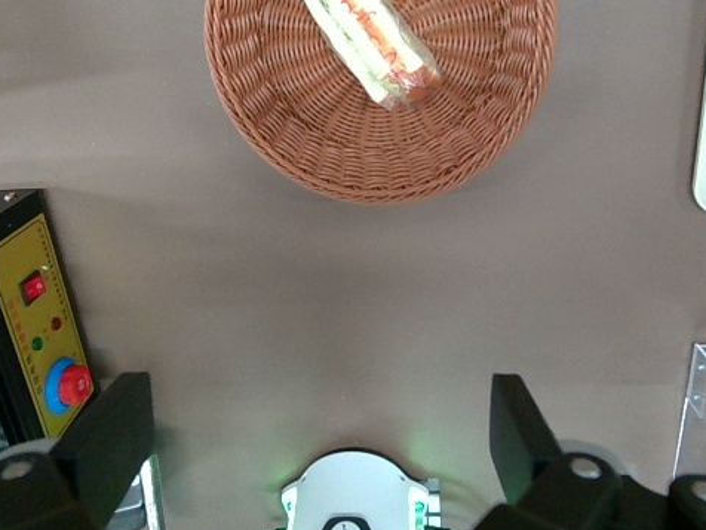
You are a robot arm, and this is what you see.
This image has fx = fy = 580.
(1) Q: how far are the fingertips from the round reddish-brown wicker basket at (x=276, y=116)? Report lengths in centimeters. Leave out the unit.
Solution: 40.4
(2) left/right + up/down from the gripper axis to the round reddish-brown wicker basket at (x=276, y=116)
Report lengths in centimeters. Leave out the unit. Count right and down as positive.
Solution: (-7.2, -6.5)
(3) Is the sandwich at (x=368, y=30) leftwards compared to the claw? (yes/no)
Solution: no
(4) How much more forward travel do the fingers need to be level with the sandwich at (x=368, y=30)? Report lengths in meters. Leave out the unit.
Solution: 0.297
